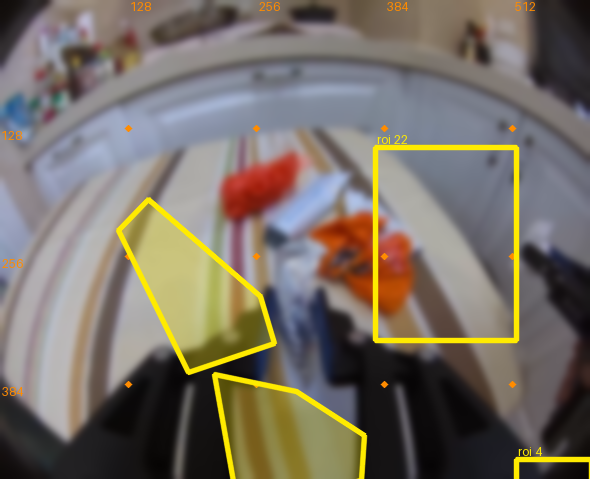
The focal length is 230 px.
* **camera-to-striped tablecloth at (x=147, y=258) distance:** 20.4cm.
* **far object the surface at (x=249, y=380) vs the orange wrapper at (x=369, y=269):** The orange wrapper at (x=369, y=269).
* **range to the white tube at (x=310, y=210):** 21.1cm.
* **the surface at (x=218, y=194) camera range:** 27.7cm.
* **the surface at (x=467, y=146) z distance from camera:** 43.5cm.
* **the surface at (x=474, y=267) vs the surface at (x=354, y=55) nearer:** The surface at (x=474, y=267).
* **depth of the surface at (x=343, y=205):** 24.5cm.
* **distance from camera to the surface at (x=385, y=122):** 63.9cm.
